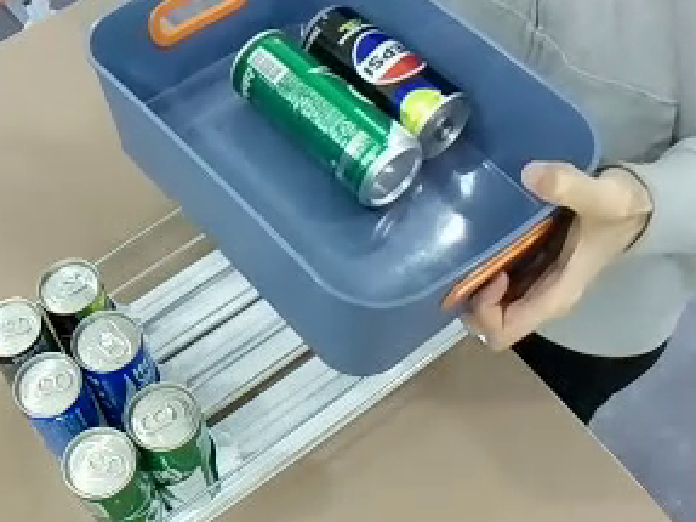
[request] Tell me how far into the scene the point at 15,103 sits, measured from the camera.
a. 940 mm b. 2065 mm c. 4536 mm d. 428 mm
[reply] a
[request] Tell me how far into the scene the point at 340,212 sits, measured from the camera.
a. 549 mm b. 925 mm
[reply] a
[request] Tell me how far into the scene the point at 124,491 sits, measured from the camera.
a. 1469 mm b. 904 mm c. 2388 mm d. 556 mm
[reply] d
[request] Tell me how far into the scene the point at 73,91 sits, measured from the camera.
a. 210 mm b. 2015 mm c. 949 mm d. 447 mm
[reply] c
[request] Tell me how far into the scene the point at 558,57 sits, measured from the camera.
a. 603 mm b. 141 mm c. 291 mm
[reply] a
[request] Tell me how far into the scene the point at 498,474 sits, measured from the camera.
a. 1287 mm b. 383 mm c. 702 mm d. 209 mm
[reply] c
